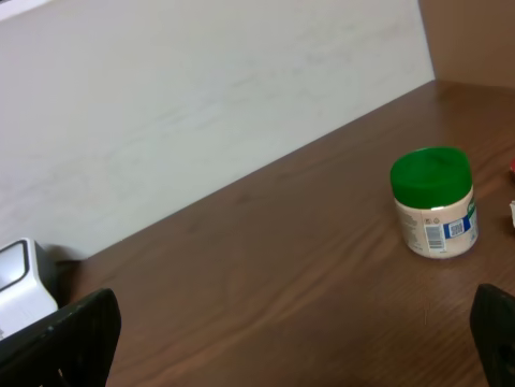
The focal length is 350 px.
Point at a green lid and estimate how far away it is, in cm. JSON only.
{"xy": [430, 177], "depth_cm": 28.8}
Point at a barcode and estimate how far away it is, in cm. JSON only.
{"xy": [433, 230], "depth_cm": 29.9}
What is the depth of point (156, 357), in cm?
34.4
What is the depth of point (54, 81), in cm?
48.5
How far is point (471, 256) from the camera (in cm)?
31.1
